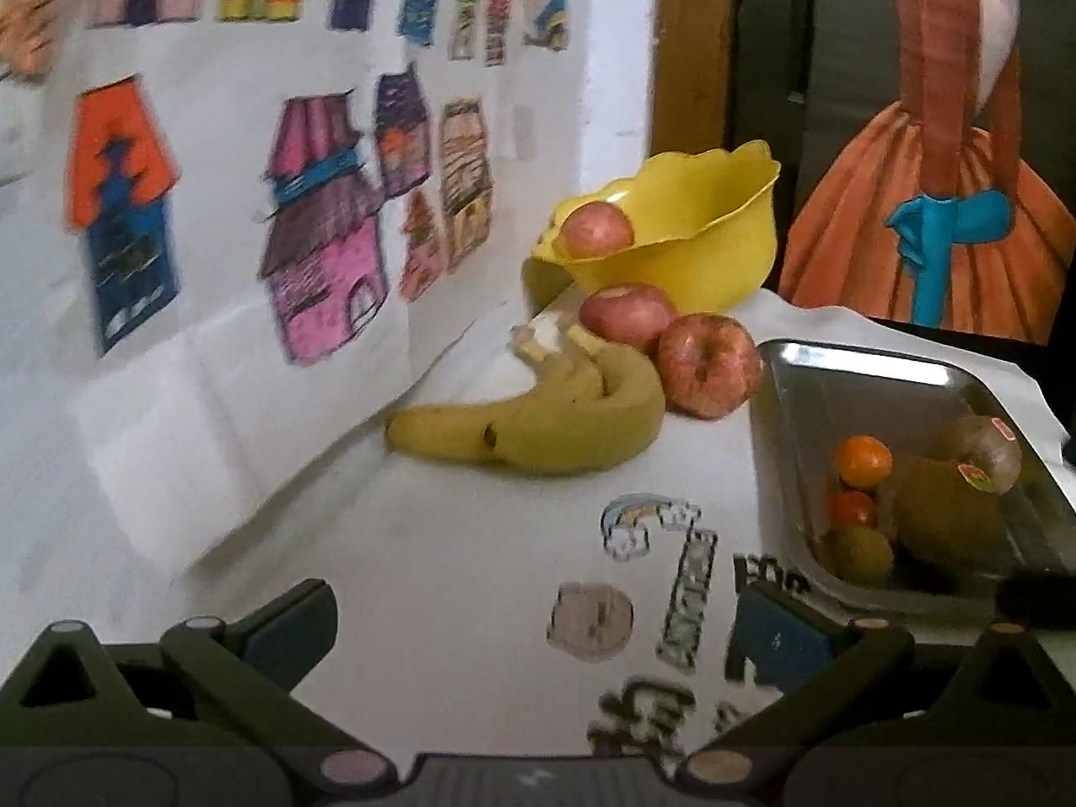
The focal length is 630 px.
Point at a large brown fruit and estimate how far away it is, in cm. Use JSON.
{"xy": [950, 524], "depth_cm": 23.4}
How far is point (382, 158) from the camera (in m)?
0.26
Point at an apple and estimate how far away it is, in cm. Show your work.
Position in the image: (711, 364)
Edges: (692, 314), (726, 414)
Apparent size = sqrt((726 - 692)^2 + (414 - 314)^2) = 106 px
Real size: about 6.3 cm
Distance = focal length * real size / apparent size = 630 * 6.3 / 106 = 37.4 cm
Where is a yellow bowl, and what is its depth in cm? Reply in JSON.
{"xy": [697, 250], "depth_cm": 40.6}
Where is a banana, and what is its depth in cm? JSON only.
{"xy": [449, 433], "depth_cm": 30.6}
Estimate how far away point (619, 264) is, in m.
0.42
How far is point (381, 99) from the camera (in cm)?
24.6
